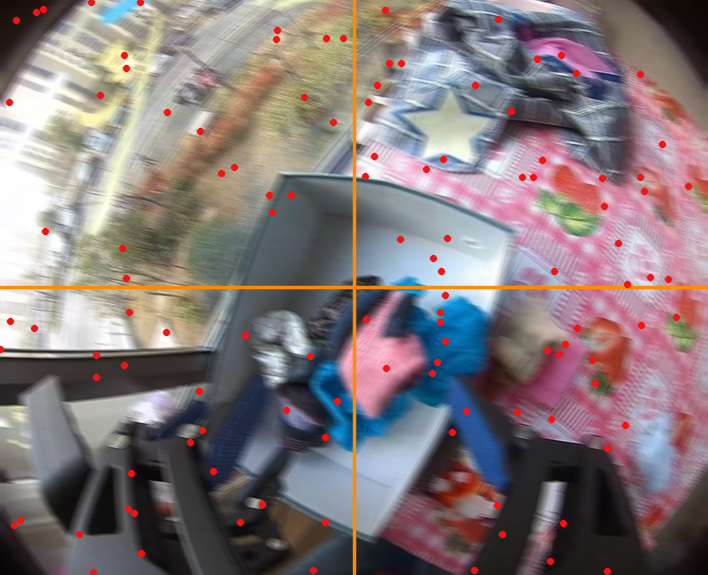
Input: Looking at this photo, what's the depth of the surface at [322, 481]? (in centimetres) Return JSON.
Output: {"value_cm": 24.1}
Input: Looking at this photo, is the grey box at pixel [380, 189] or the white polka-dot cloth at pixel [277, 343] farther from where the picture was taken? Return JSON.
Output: {"value": "white polka-dot cloth"}
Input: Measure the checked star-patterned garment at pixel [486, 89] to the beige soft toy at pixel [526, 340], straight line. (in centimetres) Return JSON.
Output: {"value_cm": 27.4}
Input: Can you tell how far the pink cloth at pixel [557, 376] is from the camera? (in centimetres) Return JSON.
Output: {"value_cm": 22.3}
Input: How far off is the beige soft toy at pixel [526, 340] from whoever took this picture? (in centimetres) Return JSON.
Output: {"value_cm": 21.0}
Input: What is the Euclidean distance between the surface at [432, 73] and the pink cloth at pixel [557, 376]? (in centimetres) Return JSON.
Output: {"value_cm": 39.4}
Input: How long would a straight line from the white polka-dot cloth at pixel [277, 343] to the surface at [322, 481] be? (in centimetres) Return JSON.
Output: {"value_cm": 15.5}
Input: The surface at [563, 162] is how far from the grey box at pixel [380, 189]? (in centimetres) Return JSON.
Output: {"value_cm": 24.5}
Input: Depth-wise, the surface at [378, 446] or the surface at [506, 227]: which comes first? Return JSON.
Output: {"value": "surface at [506, 227]"}
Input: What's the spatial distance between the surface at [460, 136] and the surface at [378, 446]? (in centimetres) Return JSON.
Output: {"value_cm": 36.8}
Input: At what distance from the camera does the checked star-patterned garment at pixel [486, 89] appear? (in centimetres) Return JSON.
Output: {"value_cm": 21.0}
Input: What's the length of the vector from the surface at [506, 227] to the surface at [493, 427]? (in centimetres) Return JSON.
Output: {"value_cm": 14.5}
